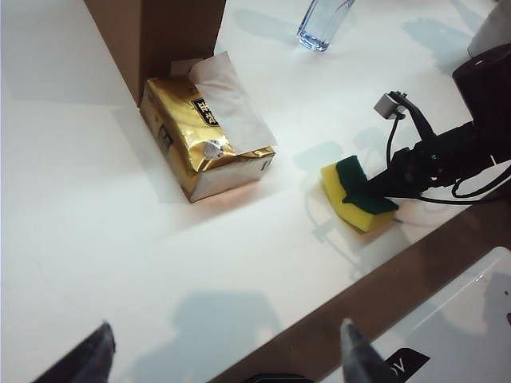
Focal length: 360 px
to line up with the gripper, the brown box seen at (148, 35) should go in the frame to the right.
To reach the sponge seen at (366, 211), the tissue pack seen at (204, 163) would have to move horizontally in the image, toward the right.
